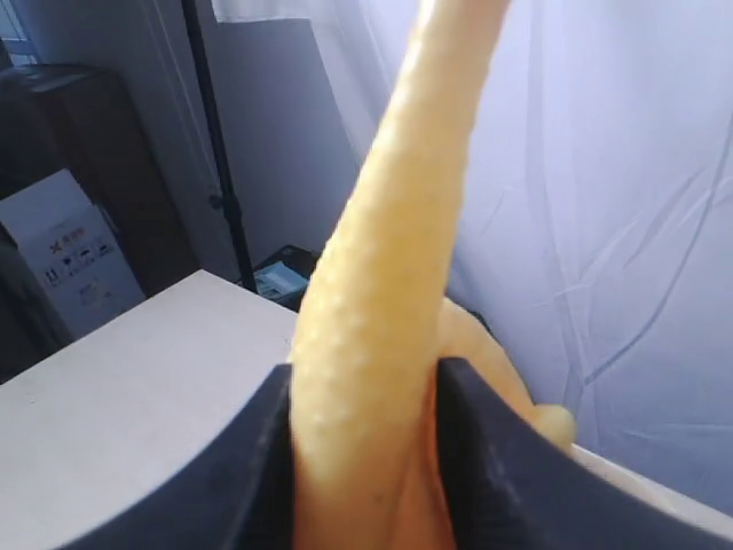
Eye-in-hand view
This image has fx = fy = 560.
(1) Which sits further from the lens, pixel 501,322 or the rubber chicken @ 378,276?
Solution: pixel 501,322
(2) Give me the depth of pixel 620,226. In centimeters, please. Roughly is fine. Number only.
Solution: 54
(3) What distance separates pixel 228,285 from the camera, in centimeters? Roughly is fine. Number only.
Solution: 78
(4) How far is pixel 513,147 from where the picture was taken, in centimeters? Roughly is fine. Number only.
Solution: 59
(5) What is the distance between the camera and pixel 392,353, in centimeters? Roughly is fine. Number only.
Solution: 9
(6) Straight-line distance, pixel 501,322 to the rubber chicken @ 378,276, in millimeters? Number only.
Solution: 652
